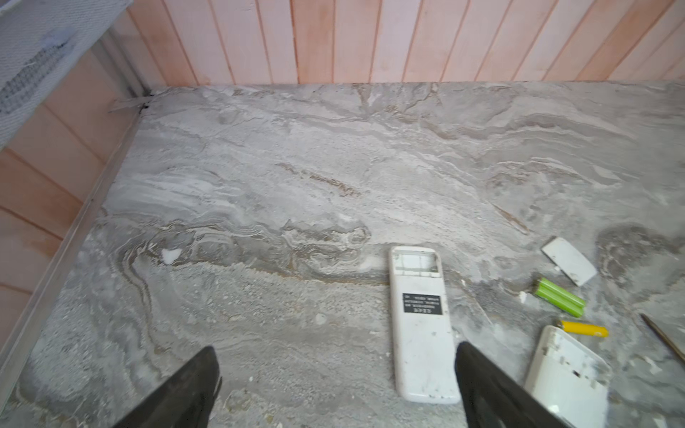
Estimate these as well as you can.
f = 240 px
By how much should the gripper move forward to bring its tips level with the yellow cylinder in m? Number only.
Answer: 0.103
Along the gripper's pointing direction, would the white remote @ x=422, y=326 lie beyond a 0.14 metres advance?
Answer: no
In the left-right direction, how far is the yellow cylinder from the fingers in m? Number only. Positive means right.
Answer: 0.237
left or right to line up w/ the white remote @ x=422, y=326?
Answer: right
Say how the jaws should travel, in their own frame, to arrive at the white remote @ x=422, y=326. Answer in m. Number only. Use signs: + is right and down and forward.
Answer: [0.083, 0.094, 0.096]
